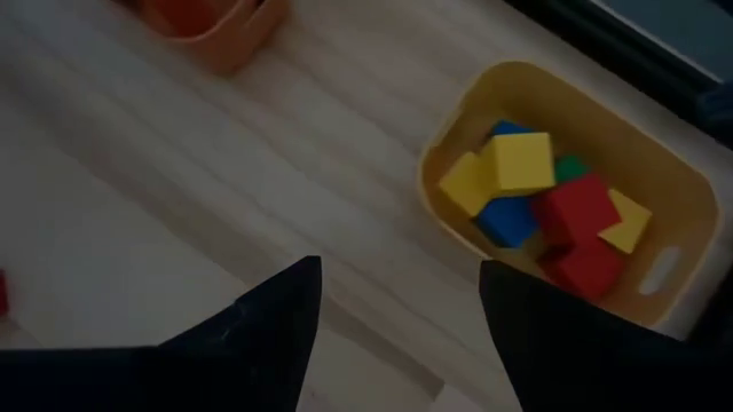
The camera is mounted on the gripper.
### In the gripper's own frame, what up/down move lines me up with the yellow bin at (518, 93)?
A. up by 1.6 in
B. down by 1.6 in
A

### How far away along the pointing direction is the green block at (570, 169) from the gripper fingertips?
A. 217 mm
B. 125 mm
B

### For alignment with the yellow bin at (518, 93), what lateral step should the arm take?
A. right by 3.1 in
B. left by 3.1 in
A

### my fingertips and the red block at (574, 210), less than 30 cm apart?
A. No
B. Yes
B

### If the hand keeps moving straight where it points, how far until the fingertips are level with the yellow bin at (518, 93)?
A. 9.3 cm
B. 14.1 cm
B

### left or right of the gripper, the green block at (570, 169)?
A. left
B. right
B

